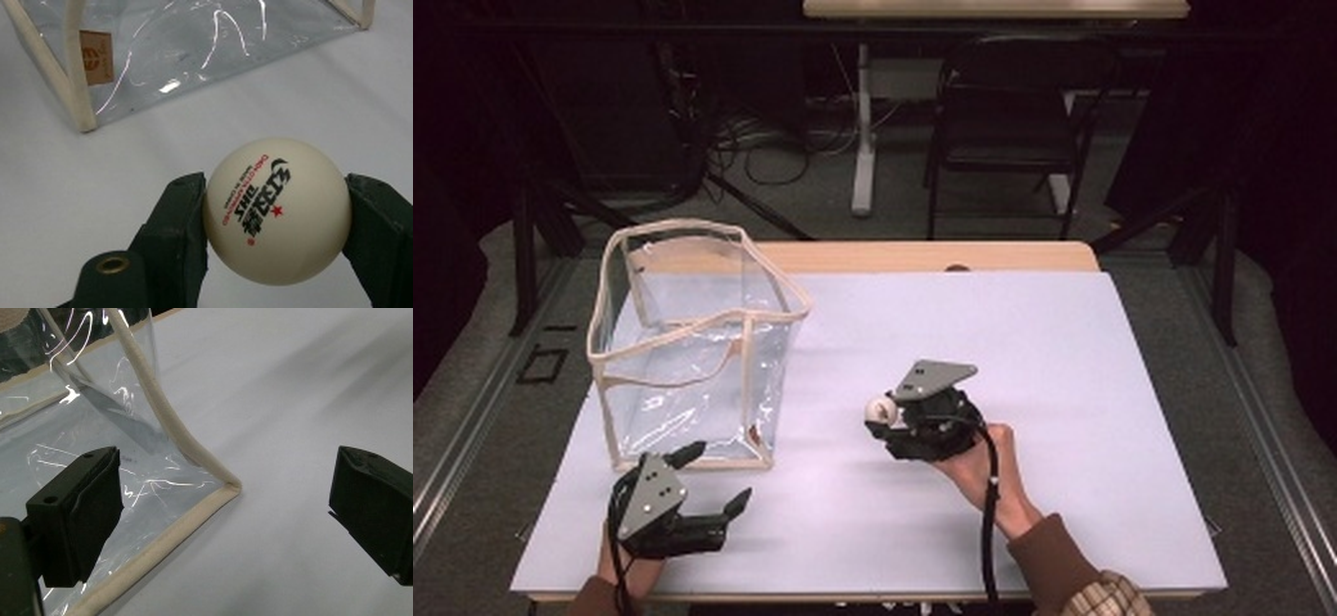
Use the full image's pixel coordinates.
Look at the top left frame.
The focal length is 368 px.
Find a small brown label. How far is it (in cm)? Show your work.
Pixel: (96, 56)
Edges: (94, 32), (100, 83)
Apparent span = sqrt((100 - 94)^2 + (83 - 32)^2) = 51 px
Actual span ≈ 2.9 cm
Depth = focal length * actual span / apparent span = 368 * 2.9 / 51 = 20.9 cm
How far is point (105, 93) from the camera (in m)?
0.246
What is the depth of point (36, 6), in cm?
29.8
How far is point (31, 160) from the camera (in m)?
0.214
